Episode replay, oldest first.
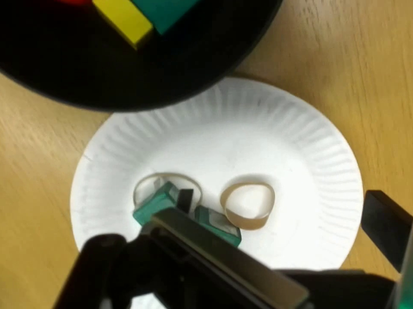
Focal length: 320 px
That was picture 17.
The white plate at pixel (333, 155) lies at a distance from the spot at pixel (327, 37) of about 8.7 cm.
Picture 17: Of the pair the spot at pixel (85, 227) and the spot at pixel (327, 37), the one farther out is the spot at pixel (85, 227).
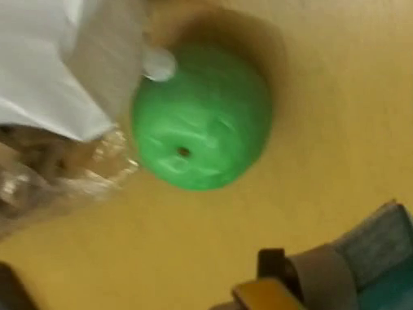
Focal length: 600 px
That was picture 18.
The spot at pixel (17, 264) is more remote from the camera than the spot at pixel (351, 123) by 21.2 cm.
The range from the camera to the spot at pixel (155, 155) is 33.9 cm.
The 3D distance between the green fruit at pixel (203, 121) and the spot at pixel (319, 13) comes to 8.7 cm.
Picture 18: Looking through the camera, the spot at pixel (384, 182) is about 37.2 cm away.
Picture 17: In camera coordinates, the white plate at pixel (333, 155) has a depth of 24.2 cm.
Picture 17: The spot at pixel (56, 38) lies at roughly 20.5 cm from the camera.
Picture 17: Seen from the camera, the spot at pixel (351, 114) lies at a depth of 23.7 cm.
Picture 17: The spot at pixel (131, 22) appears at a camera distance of 19.4 cm.
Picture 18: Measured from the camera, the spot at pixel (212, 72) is 33.2 cm away.
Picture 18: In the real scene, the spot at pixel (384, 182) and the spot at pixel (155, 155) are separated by 14.6 cm, point to point.
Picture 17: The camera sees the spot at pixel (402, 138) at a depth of 24.4 cm.
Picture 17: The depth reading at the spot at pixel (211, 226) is 24.8 cm.
